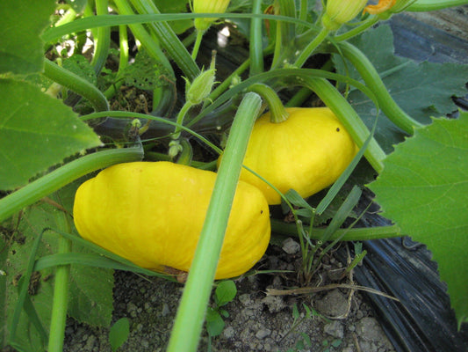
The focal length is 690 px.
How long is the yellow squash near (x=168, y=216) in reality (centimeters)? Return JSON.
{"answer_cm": 15.8}
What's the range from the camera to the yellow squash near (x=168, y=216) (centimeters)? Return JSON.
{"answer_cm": 54.6}
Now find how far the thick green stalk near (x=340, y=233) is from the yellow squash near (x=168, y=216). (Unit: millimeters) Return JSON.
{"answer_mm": 163}
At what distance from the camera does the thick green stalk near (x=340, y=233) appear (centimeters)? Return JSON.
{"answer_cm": 61.5}
